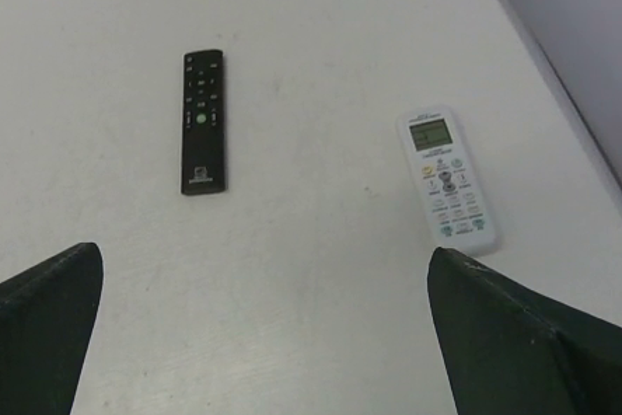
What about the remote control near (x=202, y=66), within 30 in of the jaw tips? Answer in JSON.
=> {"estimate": true}
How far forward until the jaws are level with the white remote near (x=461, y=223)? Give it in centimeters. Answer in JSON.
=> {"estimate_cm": 17.5}
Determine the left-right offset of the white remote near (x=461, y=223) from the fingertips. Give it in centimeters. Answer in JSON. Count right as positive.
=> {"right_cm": 15.0}
